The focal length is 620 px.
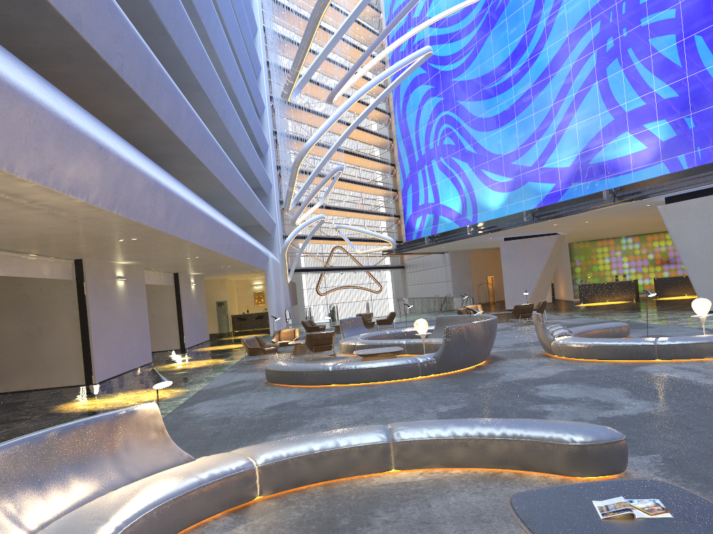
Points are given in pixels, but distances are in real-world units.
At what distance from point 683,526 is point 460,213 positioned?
33.2 metres

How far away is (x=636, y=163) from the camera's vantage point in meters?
23.3

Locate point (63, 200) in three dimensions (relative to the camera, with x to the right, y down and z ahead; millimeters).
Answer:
(-3987, -1190, 8383)

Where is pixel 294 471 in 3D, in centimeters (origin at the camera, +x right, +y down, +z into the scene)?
(-58, 173, 582)

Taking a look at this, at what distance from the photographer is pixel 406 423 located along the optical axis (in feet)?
21.1

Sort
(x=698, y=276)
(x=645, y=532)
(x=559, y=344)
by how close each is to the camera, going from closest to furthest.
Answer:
1. (x=645, y=532)
2. (x=559, y=344)
3. (x=698, y=276)

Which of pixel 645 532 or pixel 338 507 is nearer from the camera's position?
pixel 645 532

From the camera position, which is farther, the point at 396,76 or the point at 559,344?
the point at 396,76

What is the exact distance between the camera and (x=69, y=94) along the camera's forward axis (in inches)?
531

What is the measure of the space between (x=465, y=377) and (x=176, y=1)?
11134 mm

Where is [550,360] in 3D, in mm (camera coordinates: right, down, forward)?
(4131, 1546, 13147)

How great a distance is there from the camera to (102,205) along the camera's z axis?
927cm

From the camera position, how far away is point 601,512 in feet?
12.1

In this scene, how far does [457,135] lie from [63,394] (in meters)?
26.6

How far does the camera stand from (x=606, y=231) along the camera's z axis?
34.6m

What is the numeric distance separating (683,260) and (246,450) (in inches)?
814

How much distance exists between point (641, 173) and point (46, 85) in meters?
21.3

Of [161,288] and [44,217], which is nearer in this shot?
[44,217]

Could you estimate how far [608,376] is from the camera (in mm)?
10555

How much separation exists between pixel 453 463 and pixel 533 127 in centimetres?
2578

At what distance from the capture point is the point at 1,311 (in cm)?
1667

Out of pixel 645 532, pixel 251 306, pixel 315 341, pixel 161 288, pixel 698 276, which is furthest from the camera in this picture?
pixel 251 306

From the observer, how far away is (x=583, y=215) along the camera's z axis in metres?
26.6
